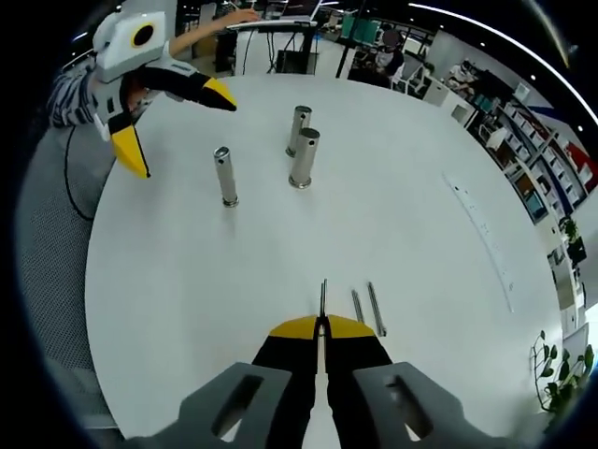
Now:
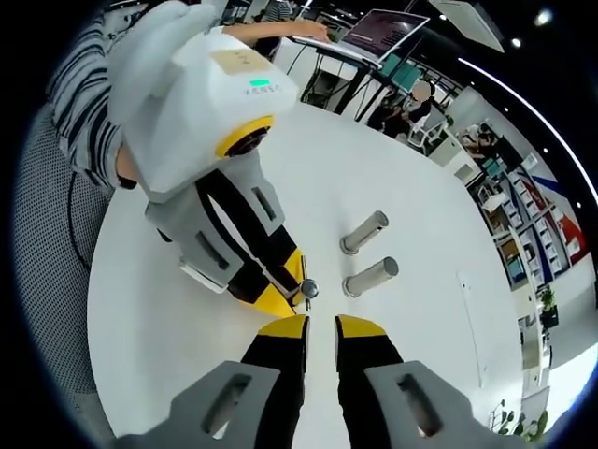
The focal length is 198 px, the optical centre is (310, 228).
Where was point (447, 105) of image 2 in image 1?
[424, 54]
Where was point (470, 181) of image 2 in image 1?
[467, 120]
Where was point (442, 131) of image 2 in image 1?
[424, 78]
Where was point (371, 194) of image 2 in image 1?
[323, 118]
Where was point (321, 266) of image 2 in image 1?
[269, 170]
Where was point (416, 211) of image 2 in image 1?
[380, 127]
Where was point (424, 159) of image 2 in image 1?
[393, 93]
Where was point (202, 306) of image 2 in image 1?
[169, 217]
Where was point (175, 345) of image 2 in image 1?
[147, 252]
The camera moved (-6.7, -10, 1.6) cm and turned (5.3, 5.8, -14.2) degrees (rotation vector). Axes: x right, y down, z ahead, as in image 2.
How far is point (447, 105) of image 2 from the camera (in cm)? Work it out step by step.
Same point in image 1: (424, 54)
Lens distortion: too large to triangulate
Estimated depth: about 363.8 cm
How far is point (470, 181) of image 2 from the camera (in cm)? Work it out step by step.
Same point in image 1: (467, 120)
Lens distortion: too large to triangulate
Estimated depth: about 280.2 cm
